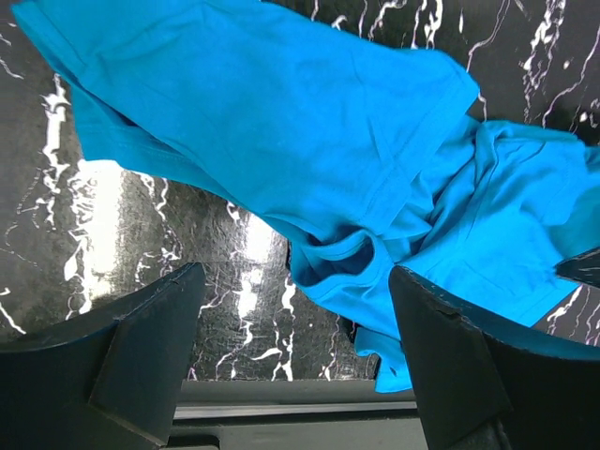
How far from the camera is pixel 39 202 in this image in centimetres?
21.5

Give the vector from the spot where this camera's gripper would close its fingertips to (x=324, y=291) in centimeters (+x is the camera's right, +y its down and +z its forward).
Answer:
(1.8, 2.5, 10.8)

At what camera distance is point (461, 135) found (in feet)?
0.87

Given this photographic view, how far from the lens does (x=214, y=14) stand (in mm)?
188

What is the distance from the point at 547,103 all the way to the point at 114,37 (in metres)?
0.31

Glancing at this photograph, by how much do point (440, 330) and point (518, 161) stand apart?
0.21m

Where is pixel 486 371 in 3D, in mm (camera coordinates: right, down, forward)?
(39, 30, 76)

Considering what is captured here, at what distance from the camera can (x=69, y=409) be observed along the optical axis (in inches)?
2.53

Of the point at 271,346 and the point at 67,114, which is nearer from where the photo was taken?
the point at 67,114

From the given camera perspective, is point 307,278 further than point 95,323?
Yes

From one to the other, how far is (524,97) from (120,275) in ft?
1.06

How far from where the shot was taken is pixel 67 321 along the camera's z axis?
0.287 feet

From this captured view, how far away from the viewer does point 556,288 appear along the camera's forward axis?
0.34 meters

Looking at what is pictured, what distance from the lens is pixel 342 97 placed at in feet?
0.73

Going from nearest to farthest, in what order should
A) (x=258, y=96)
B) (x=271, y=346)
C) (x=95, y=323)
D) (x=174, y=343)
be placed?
(x=95, y=323) → (x=174, y=343) → (x=258, y=96) → (x=271, y=346)

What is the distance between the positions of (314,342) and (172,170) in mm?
175

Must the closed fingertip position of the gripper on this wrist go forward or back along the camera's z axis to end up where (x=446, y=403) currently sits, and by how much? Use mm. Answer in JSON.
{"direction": "back", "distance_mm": 54}

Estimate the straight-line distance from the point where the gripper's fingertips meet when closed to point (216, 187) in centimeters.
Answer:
9.5

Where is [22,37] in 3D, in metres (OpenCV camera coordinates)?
(-0.147, -0.101, 0.191)

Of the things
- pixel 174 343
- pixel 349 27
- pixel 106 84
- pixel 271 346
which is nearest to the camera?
pixel 174 343

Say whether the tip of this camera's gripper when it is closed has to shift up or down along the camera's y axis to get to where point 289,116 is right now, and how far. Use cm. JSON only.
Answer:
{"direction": "up", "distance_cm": 8.5}

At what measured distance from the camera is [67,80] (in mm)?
185

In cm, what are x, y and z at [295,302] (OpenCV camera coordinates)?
(-0.4, 5.7, 28.0)

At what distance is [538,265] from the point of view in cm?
31.7

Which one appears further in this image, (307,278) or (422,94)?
(307,278)

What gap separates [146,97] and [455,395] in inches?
7.42
